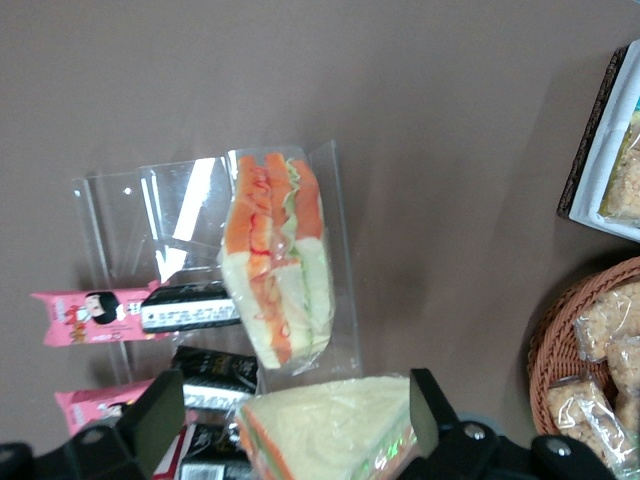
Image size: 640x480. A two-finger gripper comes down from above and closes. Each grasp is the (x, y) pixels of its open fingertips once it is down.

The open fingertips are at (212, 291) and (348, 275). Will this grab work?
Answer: Yes

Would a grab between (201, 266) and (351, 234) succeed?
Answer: Yes

